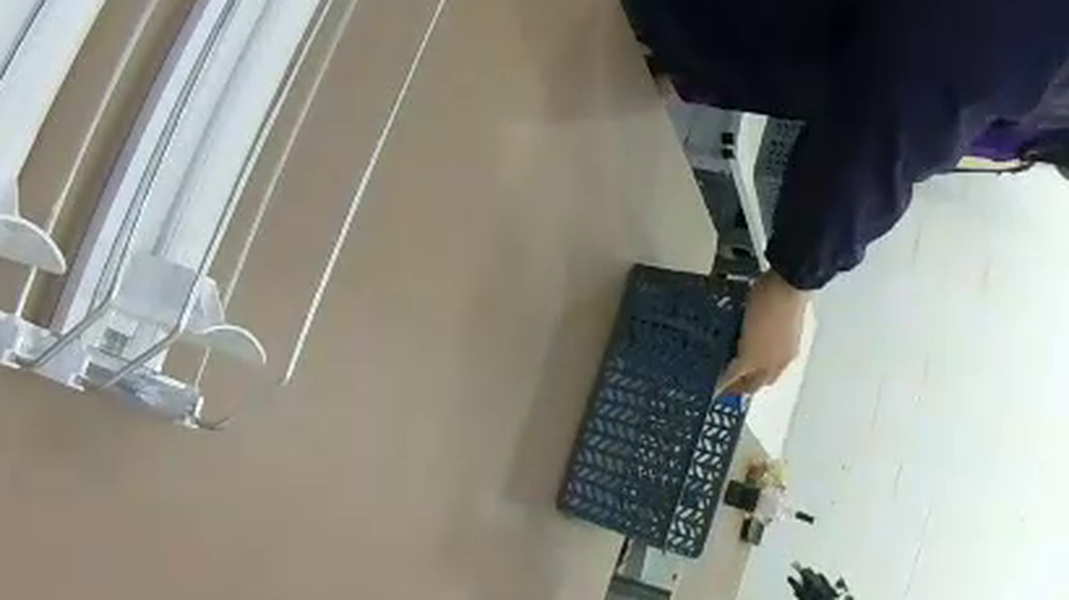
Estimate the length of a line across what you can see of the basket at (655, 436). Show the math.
Physical size: about 26.4 cm
Opposite edges: (626, 535), (709, 279)
Size in the image = sqrt((709 - 626)^2 + (535 - 279)^2) = 269 px
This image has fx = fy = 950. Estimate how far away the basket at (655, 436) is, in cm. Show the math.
Distance from the camera = focal length * physical size / size in the image = 950 * 26.4 / 269 = 93.2 cm
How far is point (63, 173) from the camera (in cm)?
33.4
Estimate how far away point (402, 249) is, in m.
0.581
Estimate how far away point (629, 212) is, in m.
0.927
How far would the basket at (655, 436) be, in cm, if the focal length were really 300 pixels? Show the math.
Distance from the camera = focal length * physical size / size in the image = 300 * 26.4 / 269 = 29.4 cm
